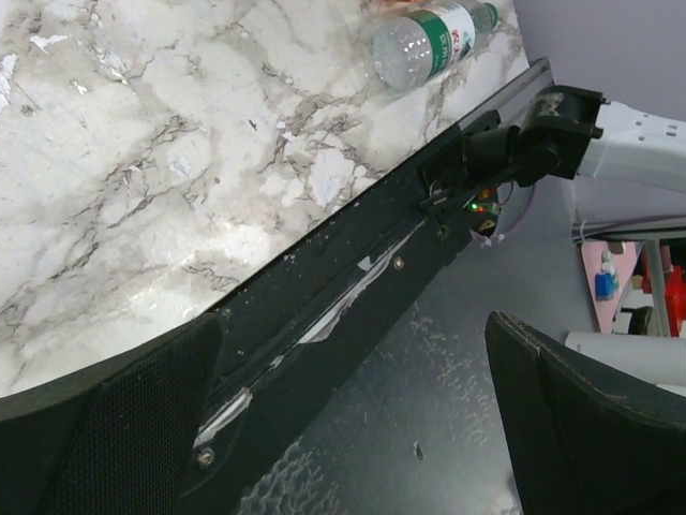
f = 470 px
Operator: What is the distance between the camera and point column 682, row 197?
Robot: In camera coordinates, point column 682, row 197 has a depth of 0.683 m.
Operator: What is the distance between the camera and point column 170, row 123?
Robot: In camera coordinates, point column 170, row 123 has a depth of 0.306 m.
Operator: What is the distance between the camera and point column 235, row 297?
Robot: In camera coordinates, point column 235, row 297 has a depth of 0.335 m.
